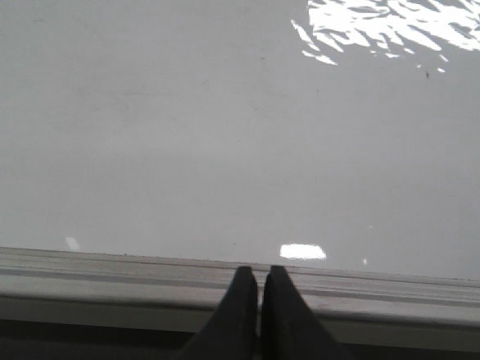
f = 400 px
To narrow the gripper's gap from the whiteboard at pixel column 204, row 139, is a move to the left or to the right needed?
Left
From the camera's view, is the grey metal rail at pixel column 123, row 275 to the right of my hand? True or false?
False
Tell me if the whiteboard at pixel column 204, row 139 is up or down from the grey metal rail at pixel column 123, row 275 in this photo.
Up
